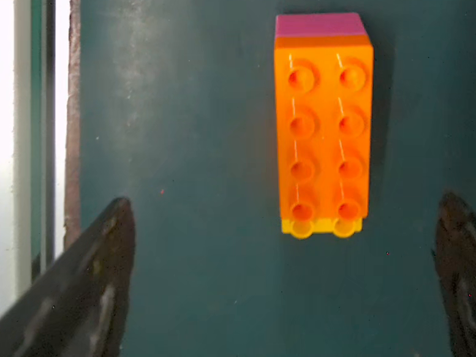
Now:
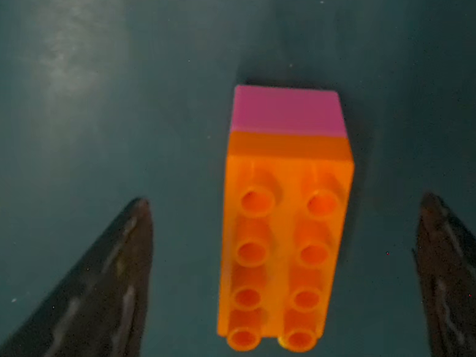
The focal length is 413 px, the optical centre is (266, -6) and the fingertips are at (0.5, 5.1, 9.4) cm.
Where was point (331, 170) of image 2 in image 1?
[356, 55]
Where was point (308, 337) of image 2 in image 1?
[355, 210]
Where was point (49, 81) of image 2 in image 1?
[132, 30]
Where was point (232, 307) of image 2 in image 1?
[289, 184]
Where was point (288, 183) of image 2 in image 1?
[324, 66]
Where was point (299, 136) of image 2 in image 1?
[329, 36]
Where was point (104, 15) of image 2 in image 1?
out of view
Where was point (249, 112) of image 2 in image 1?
[288, 27]
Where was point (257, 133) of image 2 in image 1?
[296, 37]
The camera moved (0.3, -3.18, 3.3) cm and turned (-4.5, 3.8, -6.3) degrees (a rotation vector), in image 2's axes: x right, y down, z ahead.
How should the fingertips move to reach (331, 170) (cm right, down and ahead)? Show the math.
Match in image 1: (356, 55)
Lens distortion: small
With the camera's turn undone = (356, 55) rotated by (4.5, -3.8, 6.3) degrees = (322, 30)
Shift in y = 30 - 170 = -140 px
Pixels from centre = 30 - (-6) = 36 px
Depth = (focal length · move down - pixels from centre · move ahead) / shift = (413 · (-3.18) - 36 · 3.3) / (-140) = (-1313.34 - 118.8) / (-140) = -1432.14 / (-140) = 10.2 cm
Right of the camera ≈ 1.6 cm
Down from the camera ≈ 4.1 cm
Offset = (right, down, depth) - fingertips = (1.6, 4.1, 10.2) - (0.5, 5.1, 9.4) = (1.1, -1.0, 0.8) cm
Between the fingers? maybe
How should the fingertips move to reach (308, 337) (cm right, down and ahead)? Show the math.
Match in image 1: (355, 210)
Lens distortion: small
With the camera's turn undone = (355, 210) rotated by (4.5, -3.8, 6.3) degrees = (303, 175)
Shift in y = 175 - 337 = -162 px
Pixels from centre = 175 - (-6) = 181 px
Depth = (focal length · move down - pixels from centre · move ahead) / shift = (413 · (-3.18) - 181 · 3.3) / (-162) = (-1313.34 - 597.3) / (-162) = -1910.64 / (-162) = 11.8 cm
Right of the camera ≈ 1.2 cm
Down from the camera ≈ 9.2 cm
Offset = (right, down, depth) - fingertips = (1.2, 9.2, 11.8) - (0.5, 5.1, 9.4) = (0.7, 4.1, 2.4) cm
Between the fingers? no
